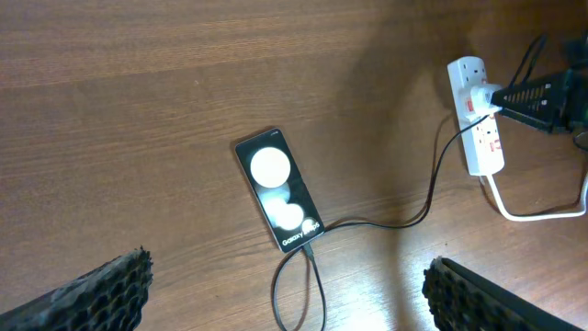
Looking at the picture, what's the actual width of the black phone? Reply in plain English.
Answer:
That'd be about 7.0 cm.
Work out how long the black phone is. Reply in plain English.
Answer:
Approximately 16.4 cm.
